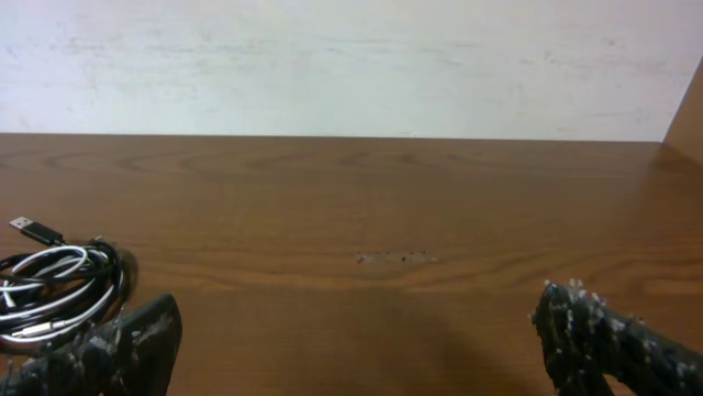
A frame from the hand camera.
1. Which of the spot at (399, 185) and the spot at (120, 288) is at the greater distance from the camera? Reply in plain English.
Of the spot at (399, 185) and the spot at (120, 288), the camera is farther from the spot at (399, 185).
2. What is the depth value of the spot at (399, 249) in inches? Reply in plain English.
Measured from the camera, the spot at (399, 249) is 14.6 in away.
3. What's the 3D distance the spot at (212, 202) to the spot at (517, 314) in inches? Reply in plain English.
The spot at (212, 202) and the spot at (517, 314) are 13.8 in apart.
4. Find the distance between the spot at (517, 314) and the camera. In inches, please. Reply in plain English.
The camera is separated from the spot at (517, 314) by 11.9 in.
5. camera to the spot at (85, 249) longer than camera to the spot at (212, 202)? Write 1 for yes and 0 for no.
0
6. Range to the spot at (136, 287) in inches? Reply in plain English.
Judging by eye, the spot at (136, 287) is 12.5 in from the camera.
